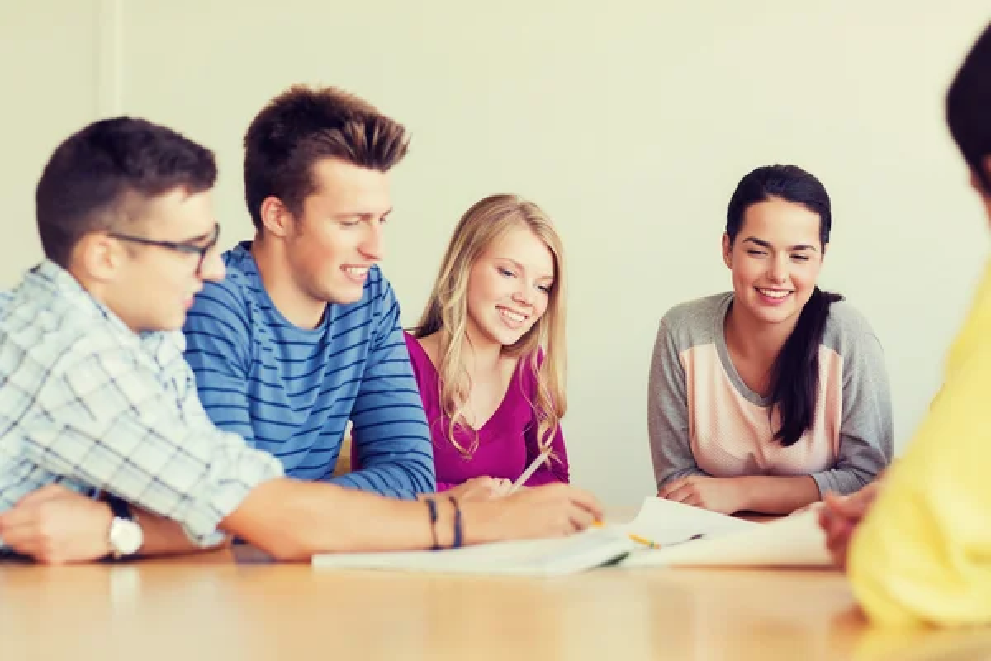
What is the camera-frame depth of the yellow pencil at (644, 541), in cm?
226.2
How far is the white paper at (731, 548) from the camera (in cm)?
218.2
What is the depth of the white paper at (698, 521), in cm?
238.7
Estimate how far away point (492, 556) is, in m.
2.168
